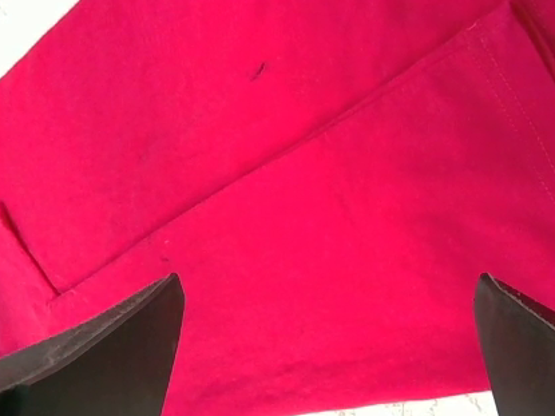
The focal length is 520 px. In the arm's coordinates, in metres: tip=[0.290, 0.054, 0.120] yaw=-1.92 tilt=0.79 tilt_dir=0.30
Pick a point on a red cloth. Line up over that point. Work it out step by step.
Red cloth: at (330, 109)
Going straight down, the gripper lands at: (448, 211)
Offset right in the image ~ -0.061 m
Offset up in the image ~ 0.044 m
Image right, in the arm's axes = (cos(yaw), sin(yaw)) = (cos(-1.92), sin(-1.92)) = (-0.342, -0.940)
Image up, in the arm's axes = (-sin(yaw), cos(yaw)) = (0.940, -0.342)
Move = offset right * image right + offset up * image up = -0.061 * (-0.342, -0.940) + 0.044 * (0.940, -0.342) = (0.062, 0.042) m
Goal = tip + move = (0.290, 0.054) + (0.062, 0.042) = (0.352, 0.096) m
Distance to move = sqrt(0.062**2 + 0.042**2) = 0.075 m
Lined up before the move (within 0.02 m)? 0.075 >= 0.02, so no
